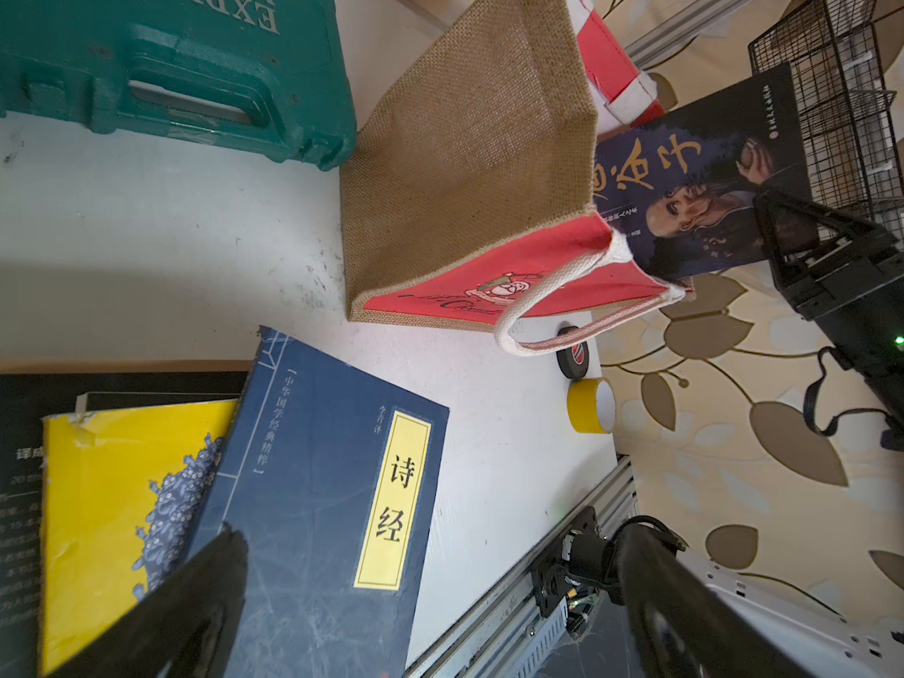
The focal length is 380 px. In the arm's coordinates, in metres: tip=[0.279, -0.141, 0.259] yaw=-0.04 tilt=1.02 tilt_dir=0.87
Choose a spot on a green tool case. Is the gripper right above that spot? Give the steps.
Green tool case: at (208, 72)
Where the gripper would land: (255, 506)
Error right in the picture ~ -0.039 m
Error up in the picture ~ 0.267 m
Picture right, in the arm's axes = (cos(yaw), sin(yaw)) = (cos(-0.04), sin(-0.04)) = (0.999, -0.040)
Picture up, in the arm's axes = (-sin(yaw), cos(yaw)) = (0.040, 0.999)
Move = error right * picture right + error up * picture up = -0.039 * (0.999, -0.040) + 0.267 * (0.040, 0.999) = (-0.028, 0.268) m
Goal = tip + move = (0.279, -0.141) + (-0.028, 0.268) = (0.251, 0.127) m
Length of the move = sqrt((-0.028)**2 + 0.268**2) = 0.269 m
Lined up (within 0.02 m)? 0.269 >= 0.02, so no
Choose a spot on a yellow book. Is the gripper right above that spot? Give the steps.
Yellow book: at (129, 462)
Where the gripper would land: (255, 506)
Error right in the picture ~ -0.050 m
Error up in the picture ~ 0.019 m
Picture right, in the arm's axes = (cos(yaw), sin(yaw)) = (cos(-0.04), sin(-0.04)) = (0.999, -0.040)
Picture up, in the arm's axes = (-sin(yaw), cos(yaw)) = (0.040, 0.999)
Move = error right * picture right + error up * picture up = -0.050 * (0.999, -0.040) + 0.019 * (0.040, 0.999) = (-0.049, 0.021) m
Goal = tip + move = (0.279, -0.141) + (-0.049, 0.021) = (0.230, -0.120) m
Length of the move = sqrt((-0.049)**2 + 0.021**2) = 0.053 m
Lined up (within 0.02 m)? 0.053 >= 0.02, so no
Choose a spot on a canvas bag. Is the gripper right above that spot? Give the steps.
Canvas bag: at (479, 241)
Where the gripper would land: (255, 506)
Error right in the picture ~ 0.122 m
Error up in the picture ~ 0.158 m
Picture right, in the arm's axes = (cos(yaw), sin(yaw)) = (cos(-0.04), sin(-0.04)) = (0.999, -0.040)
Picture up, in the arm's axes = (-sin(yaw), cos(yaw)) = (0.040, 0.999)
Move = error right * picture right + error up * picture up = 0.122 * (0.999, -0.040) + 0.158 * (0.040, 0.999) = (0.128, 0.153) m
Goal = tip + move = (0.279, -0.141) + (0.128, 0.153) = (0.407, 0.012) m
Length of the move = sqrt(0.128**2 + 0.153**2) = 0.199 m
Lined up (within 0.02 m)? 0.199 >= 0.02, so no
